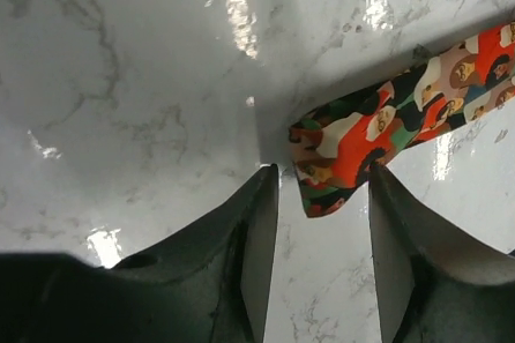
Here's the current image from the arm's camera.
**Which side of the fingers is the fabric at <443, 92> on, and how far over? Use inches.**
2.0 inches right.

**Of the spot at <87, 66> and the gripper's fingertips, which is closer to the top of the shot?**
The spot at <87, 66>.

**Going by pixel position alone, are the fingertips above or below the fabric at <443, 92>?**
Below.

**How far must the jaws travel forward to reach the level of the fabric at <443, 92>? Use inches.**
2.0 inches.

